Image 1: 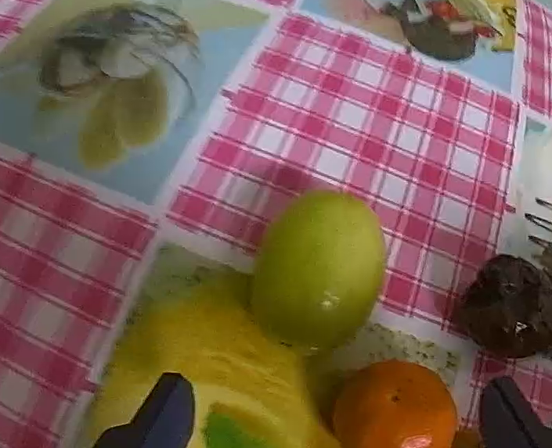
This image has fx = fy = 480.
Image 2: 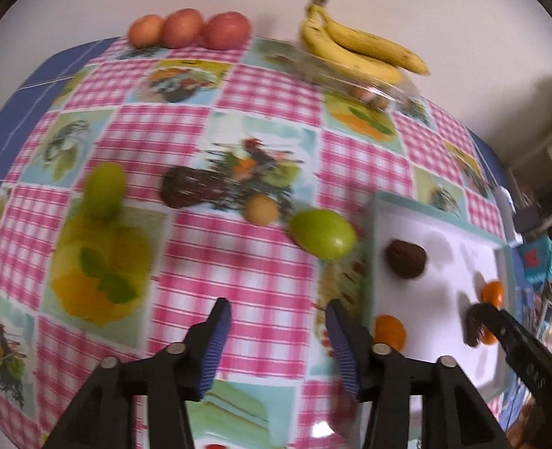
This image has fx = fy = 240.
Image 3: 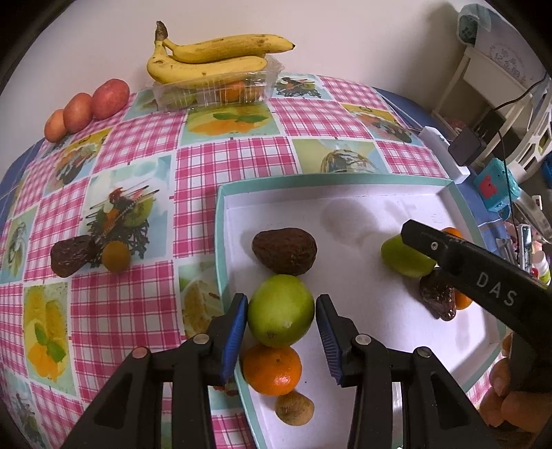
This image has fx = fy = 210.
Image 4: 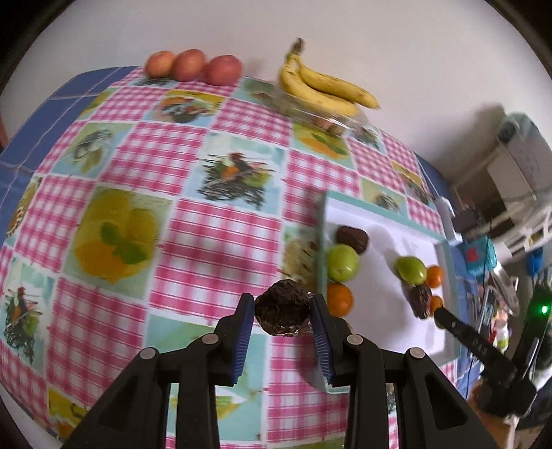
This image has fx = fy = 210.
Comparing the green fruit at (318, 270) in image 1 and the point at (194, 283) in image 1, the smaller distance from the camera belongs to the green fruit at (318, 270) in image 1.
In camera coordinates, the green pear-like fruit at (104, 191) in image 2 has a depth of 15.0 cm.
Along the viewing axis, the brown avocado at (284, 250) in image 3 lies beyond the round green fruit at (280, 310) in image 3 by 4.0 cm.
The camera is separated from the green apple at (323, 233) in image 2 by 17.3 cm.
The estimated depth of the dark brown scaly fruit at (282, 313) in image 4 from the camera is 11.4 cm.
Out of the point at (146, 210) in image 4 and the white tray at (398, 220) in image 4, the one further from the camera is the white tray at (398, 220) in image 4.
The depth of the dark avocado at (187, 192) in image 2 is 17.1 cm.
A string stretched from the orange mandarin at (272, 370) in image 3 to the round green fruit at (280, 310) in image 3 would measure 3.9 cm.
